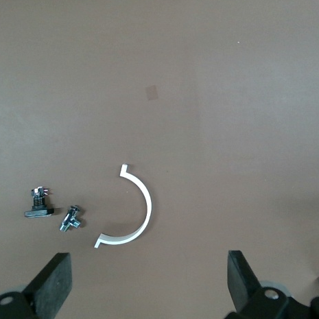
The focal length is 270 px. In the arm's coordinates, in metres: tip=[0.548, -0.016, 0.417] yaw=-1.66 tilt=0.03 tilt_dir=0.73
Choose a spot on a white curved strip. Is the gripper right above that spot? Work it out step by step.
White curved strip: at (149, 209)
Spot straight below the gripper: (166, 172)
Gap right in the image ≈ -0.040 m
Gap up in the image ≈ -0.080 m
Image right, in the arm's axes = (cos(yaw), sin(yaw)) = (cos(-1.66), sin(-1.66)) = (-0.089, -0.996)
Image up, in the arm's axes = (-sin(yaw), cos(yaw)) = (0.996, -0.089)
Move = gap right × image right + gap up × image up = -0.040 × (-0.089, -0.996) + (-0.080) × (0.996, -0.089) = (-0.076, 0.047) m
New position = tip + move = (0.548, -0.016) + (-0.076, 0.047) = (0.472, 0.031) m
Distance to move = √((-0.076)² + 0.047²) = 0.089 m
Lined up (within 0.02 m)? 0.089 ≥ 0.02, so no
